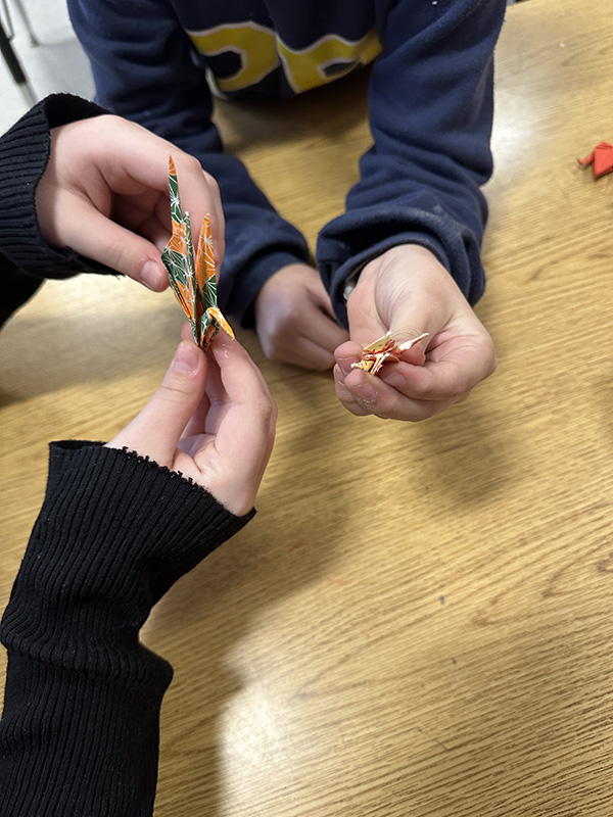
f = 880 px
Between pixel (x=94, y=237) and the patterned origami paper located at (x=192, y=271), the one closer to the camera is the patterned origami paper located at (x=192, y=271).
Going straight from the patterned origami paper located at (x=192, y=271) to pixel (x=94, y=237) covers 10.2 cm.
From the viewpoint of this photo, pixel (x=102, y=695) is 39.9 cm away.
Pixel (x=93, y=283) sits 57.4 cm from the camera.
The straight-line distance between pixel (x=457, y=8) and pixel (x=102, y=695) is 42.5 cm.
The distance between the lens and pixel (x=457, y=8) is 51.6 cm.
